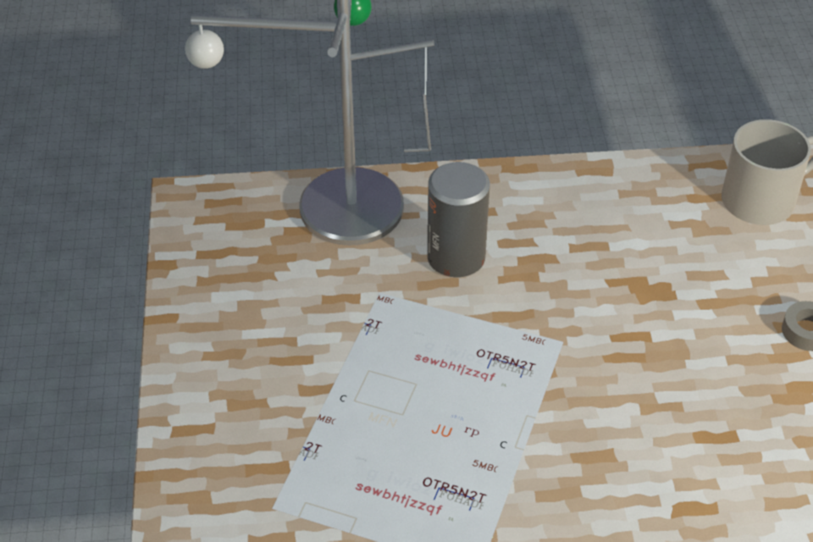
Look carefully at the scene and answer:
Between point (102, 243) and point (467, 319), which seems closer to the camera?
point (467, 319)

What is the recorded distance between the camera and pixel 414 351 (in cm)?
146.6

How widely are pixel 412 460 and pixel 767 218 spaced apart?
1.722 ft

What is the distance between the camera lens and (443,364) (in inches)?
57.27

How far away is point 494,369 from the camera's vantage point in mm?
1450

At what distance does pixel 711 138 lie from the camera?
2.84 metres

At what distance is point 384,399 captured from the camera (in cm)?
142.4

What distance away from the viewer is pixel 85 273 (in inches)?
101.76

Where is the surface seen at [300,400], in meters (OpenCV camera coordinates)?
(-0.110, 0.134, 1.423)

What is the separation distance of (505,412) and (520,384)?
0.132 ft

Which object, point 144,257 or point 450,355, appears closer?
point 450,355

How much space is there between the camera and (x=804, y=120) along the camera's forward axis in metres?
2.88

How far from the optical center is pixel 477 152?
2.81 metres

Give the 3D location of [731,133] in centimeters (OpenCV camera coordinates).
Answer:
(67.1, -28.4, 284.8)

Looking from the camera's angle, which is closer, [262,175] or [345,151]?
[345,151]

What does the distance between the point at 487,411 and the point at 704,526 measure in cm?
24.4

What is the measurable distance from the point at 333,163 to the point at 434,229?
132.0cm
